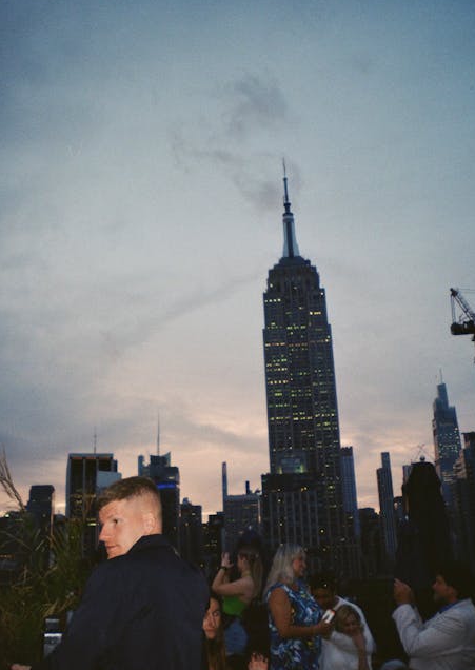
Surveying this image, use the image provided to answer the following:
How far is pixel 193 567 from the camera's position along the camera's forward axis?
2.75 metres

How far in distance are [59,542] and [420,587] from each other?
19.3 ft

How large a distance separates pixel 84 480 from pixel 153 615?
4.43m

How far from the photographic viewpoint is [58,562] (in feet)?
13.0

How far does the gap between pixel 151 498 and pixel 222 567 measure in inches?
157

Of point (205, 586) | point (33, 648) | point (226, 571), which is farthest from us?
point (226, 571)

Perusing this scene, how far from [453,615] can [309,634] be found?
1.28 meters

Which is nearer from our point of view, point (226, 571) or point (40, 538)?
point (40, 538)

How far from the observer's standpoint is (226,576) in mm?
6284

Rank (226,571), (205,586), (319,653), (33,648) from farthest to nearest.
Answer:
(226,571), (319,653), (33,648), (205,586)

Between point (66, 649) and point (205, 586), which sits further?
point (205, 586)

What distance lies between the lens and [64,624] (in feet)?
11.3

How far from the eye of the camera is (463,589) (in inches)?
161

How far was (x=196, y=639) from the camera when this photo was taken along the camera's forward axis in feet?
8.15

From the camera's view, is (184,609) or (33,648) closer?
(184,609)

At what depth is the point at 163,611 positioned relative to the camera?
236cm

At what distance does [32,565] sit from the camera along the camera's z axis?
4081 mm

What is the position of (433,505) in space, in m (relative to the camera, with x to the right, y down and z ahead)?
(3.27, 2.86, 9.16)

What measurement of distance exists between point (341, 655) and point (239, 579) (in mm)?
1467

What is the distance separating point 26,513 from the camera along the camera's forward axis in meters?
4.07

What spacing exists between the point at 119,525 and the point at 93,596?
1.60 feet

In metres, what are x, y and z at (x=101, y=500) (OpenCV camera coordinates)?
(-0.70, 0.86, 2.84)

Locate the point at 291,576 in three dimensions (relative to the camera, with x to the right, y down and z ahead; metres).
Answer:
(0.47, 2.14, 4.86)
